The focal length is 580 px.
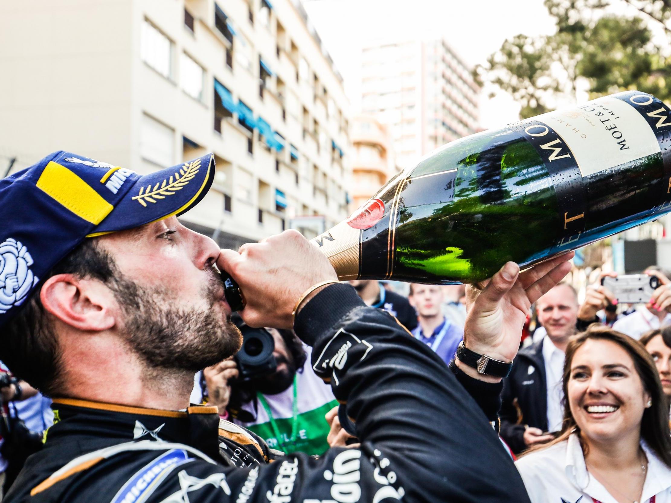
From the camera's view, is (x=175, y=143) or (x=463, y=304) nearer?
(x=463, y=304)

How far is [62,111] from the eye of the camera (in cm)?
1433

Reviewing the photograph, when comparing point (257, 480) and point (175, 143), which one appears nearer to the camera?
point (257, 480)

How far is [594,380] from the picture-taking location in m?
2.69

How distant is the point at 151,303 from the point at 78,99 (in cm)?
1488

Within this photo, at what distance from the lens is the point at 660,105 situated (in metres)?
1.54

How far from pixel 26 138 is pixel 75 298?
14.9m

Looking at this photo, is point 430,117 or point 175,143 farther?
point 430,117

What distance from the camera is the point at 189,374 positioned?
1360mm

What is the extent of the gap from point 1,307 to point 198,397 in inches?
91.1

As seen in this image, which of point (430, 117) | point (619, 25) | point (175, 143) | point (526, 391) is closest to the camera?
point (526, 391)

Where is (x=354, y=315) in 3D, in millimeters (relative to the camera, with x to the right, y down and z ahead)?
(38, 124, 1127)

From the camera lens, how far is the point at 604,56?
12.8 meters

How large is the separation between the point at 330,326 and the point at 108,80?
14.8m

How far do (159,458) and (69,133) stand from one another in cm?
1487

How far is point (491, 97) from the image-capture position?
2011cm

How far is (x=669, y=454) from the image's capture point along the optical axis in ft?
8.35

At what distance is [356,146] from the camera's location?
5188 centimetres

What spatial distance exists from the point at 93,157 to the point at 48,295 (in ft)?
44.3

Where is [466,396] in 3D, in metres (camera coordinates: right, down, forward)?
(0.24, 0.27, 1.07)

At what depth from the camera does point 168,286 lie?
1.32 metres

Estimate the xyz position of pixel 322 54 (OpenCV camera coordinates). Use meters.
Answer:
(-0.71, -10.49, 30.97)

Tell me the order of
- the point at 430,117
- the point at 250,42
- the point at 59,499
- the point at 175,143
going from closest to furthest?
1. the point at 59,499
2. the point at 175,143
3. the point at 250,42
4. the point at 430,117
